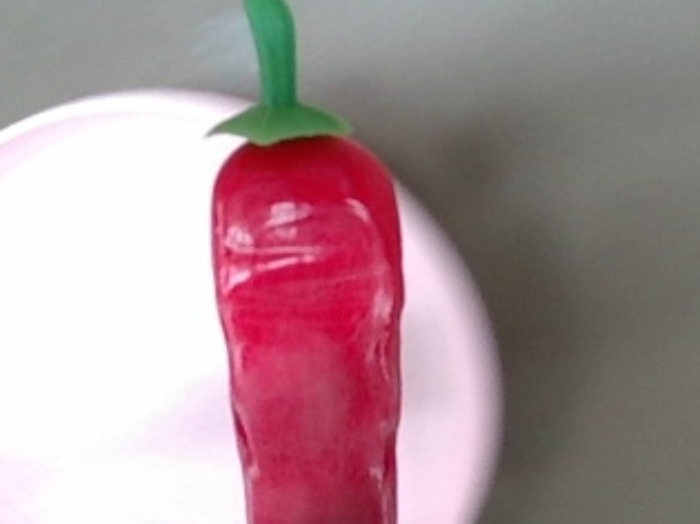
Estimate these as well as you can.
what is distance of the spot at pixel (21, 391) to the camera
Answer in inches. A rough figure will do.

11 inches

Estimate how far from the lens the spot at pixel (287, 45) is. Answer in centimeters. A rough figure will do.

22 centimeters

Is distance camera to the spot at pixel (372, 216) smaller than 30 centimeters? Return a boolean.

True

